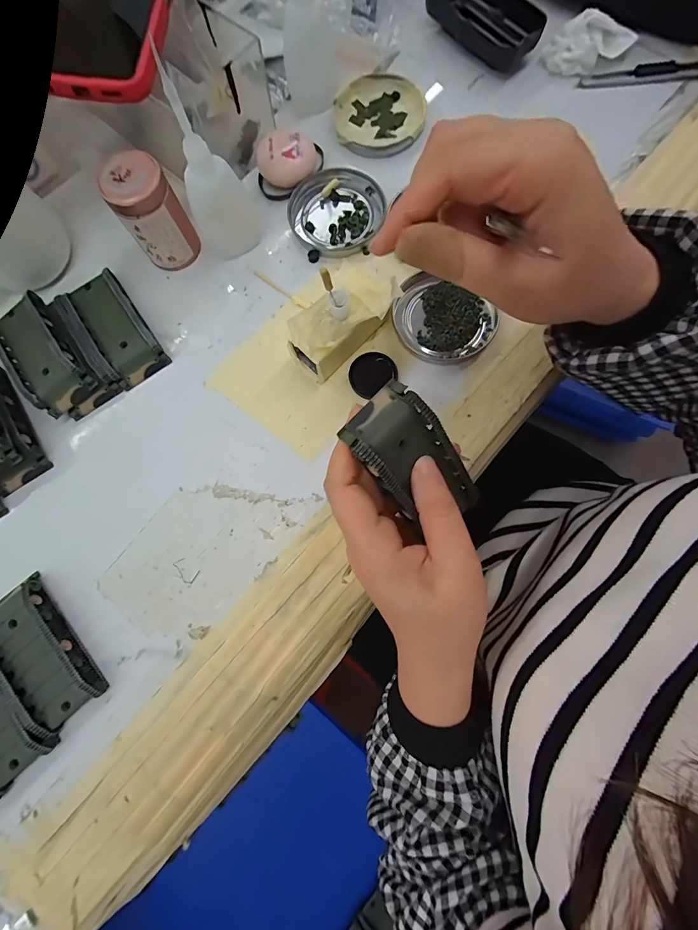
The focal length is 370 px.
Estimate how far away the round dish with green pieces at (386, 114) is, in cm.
32.5
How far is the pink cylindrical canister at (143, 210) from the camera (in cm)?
28.0
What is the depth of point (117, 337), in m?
0.282
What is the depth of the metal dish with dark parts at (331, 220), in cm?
30.9
